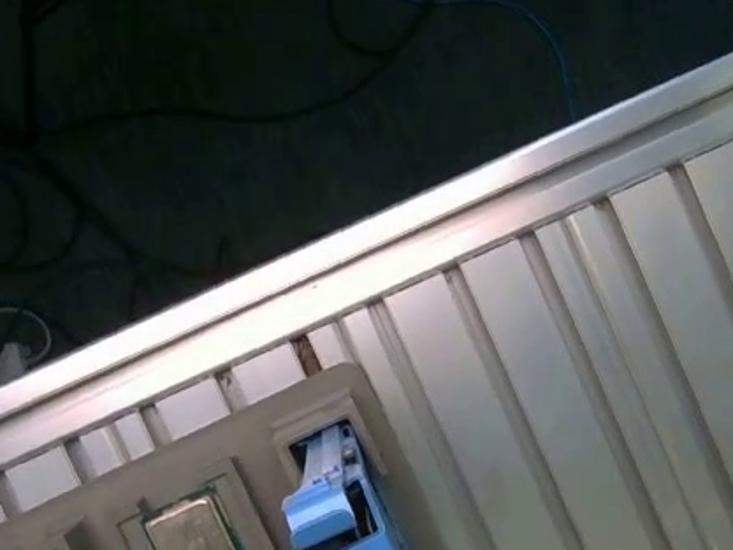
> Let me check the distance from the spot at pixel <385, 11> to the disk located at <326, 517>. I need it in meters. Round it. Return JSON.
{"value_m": 1.10}
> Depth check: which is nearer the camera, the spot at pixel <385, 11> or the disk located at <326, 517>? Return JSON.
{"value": "disk located at <326, 517>"}
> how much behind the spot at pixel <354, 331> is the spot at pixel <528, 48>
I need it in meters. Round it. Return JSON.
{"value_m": 0.85}
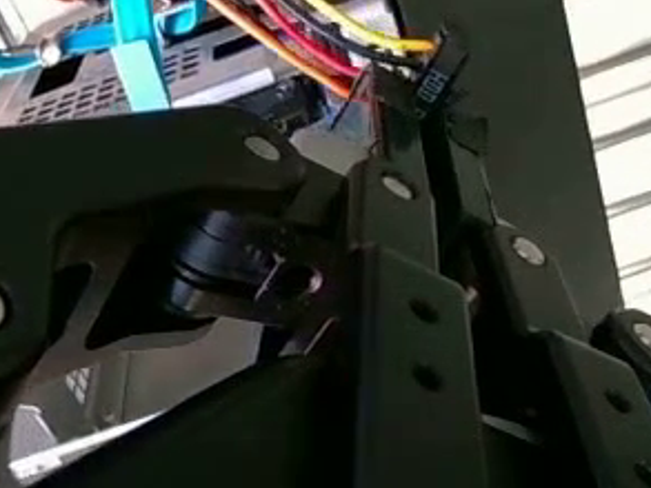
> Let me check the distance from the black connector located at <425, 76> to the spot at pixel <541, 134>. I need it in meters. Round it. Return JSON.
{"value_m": 0.07}
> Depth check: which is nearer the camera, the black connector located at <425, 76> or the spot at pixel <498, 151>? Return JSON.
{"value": "black connector located at <425, 76>"}
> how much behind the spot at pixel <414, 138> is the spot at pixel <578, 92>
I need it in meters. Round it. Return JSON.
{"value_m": 0.07}
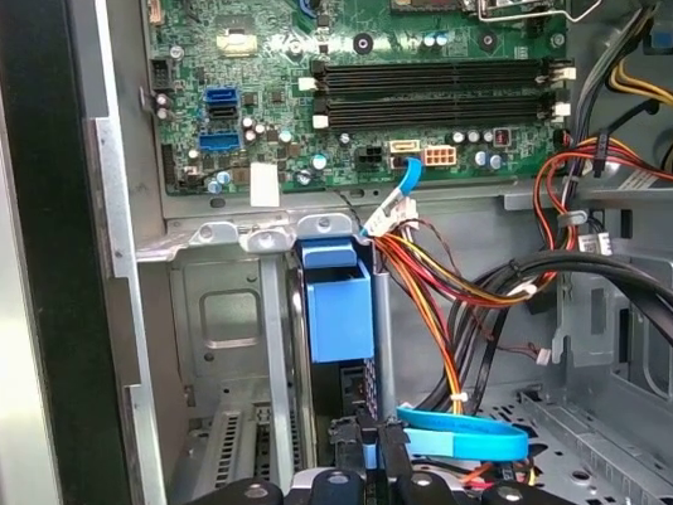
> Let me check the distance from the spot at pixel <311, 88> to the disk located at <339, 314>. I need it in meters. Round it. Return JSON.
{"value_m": 0.16}
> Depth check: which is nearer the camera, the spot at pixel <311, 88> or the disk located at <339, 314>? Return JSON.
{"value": "disk located at <339, 314>"}
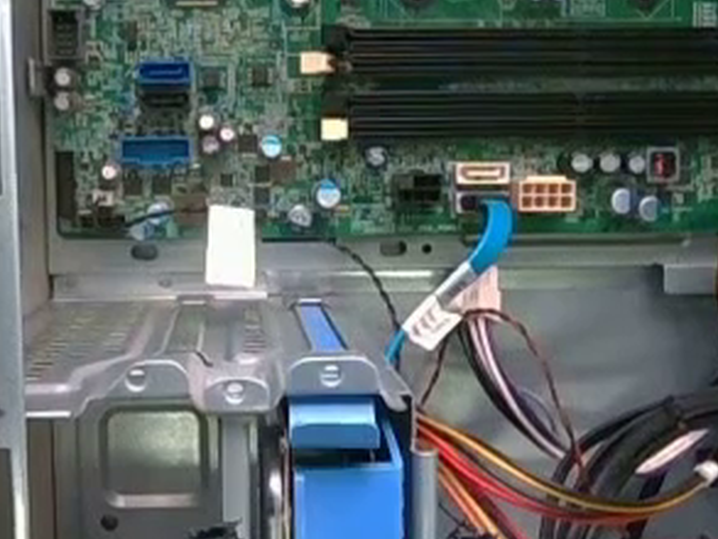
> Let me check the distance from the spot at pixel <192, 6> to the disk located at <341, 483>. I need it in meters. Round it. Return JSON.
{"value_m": 0.18}
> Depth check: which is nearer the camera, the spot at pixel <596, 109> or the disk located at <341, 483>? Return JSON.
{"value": "disk located at <341, 483>"}
